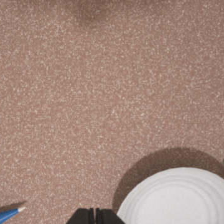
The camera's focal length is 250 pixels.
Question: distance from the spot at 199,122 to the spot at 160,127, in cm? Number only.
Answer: 5.2

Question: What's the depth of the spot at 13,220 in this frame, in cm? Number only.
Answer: 32.5

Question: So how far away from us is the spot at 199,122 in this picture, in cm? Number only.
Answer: 34.7

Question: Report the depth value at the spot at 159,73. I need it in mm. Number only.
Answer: 330

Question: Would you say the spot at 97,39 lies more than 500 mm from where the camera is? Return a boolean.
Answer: false

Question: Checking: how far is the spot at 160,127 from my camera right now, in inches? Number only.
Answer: 13.4

